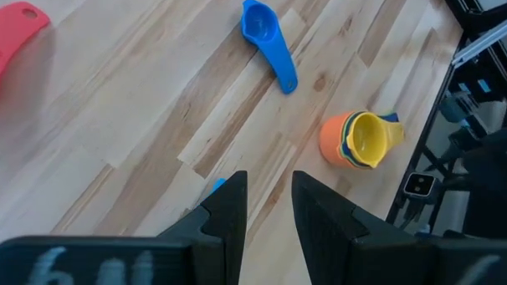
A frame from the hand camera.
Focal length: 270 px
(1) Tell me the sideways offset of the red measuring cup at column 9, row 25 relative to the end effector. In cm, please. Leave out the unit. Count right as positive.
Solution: -22.5
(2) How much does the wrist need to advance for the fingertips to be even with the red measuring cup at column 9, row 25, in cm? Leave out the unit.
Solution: 16.3
